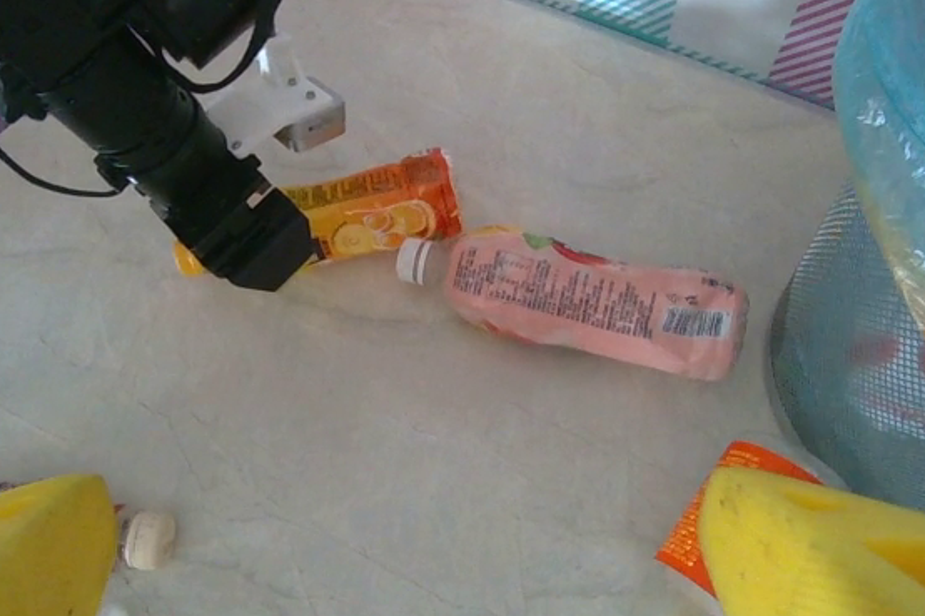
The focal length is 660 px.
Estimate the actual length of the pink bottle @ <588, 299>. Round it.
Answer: Approximately 21 centimeters.
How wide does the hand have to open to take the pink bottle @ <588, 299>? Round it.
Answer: Approximately 6 centimeters.
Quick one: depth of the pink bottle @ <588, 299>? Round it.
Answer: Approximately 38 centimeters.
